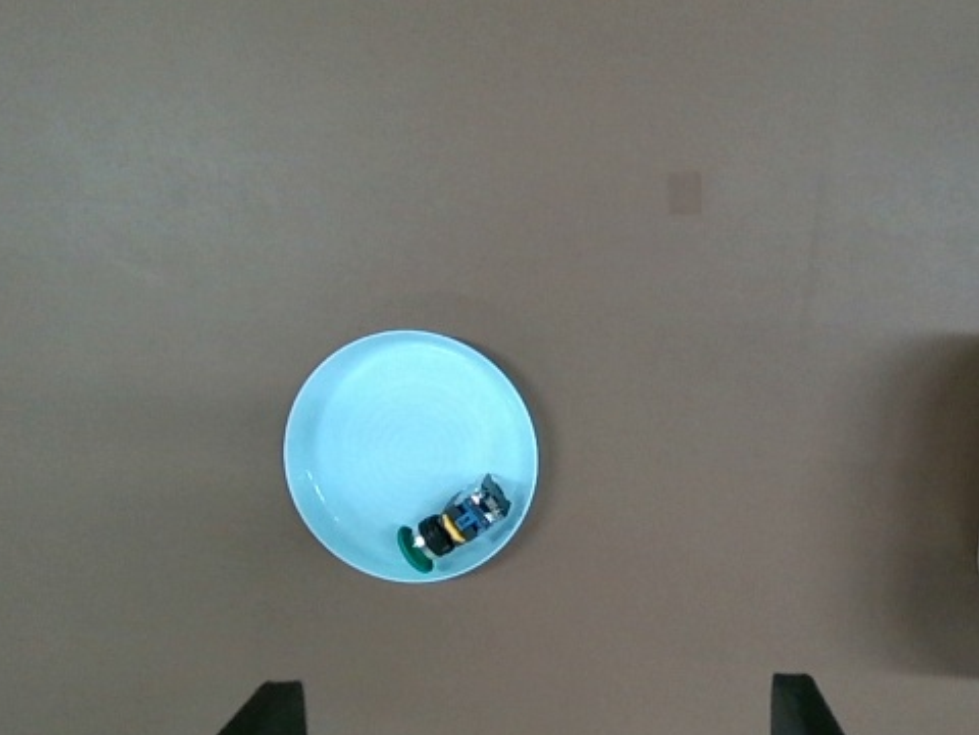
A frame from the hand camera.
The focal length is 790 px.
1. I'd like the distance from the camera to the plate at [404, 417]. (Unit: inches) Roughly is fine.
23 in
2. How far left or right should I steer the arm to line up with the plate at [404, 417]? (Unit: inches) Roughly is fine.
Left 5 in
